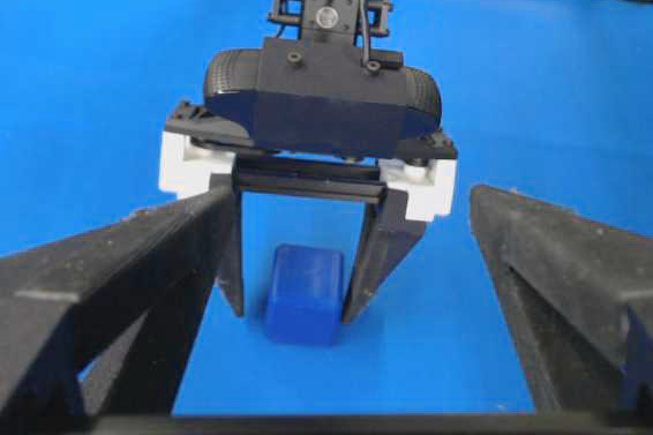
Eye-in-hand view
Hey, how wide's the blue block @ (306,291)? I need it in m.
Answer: 0.038 meters
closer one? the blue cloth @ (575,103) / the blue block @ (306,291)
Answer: the blue block
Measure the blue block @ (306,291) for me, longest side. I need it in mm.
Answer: 54 millimeters
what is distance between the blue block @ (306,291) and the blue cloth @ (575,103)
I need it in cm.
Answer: 33.8 centimeters
